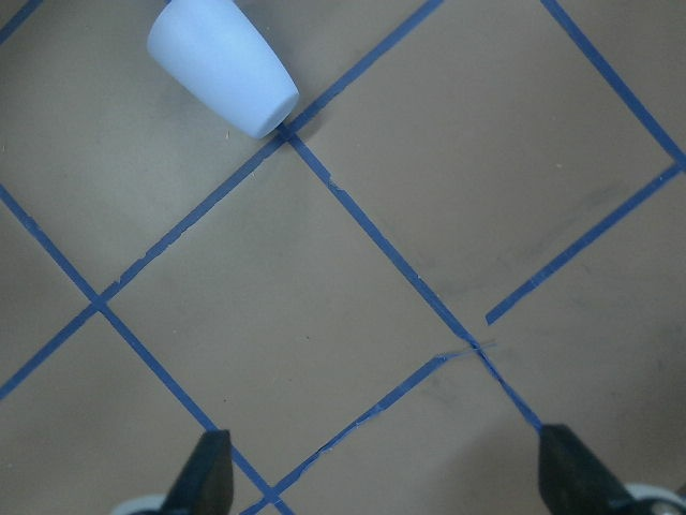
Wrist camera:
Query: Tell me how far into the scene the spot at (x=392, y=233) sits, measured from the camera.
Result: 44.4 centimetres.
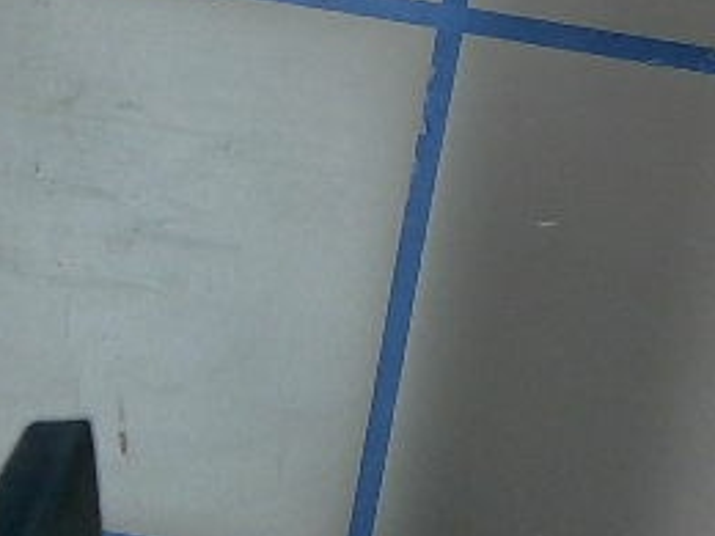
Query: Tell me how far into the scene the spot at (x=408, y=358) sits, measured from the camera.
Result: 51.8 centimetres.
